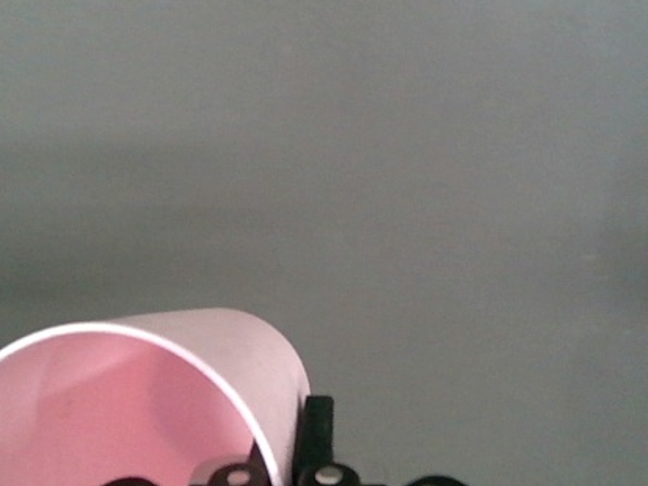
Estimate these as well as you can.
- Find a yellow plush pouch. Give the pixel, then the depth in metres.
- I can't spot any yellow plush pouch.
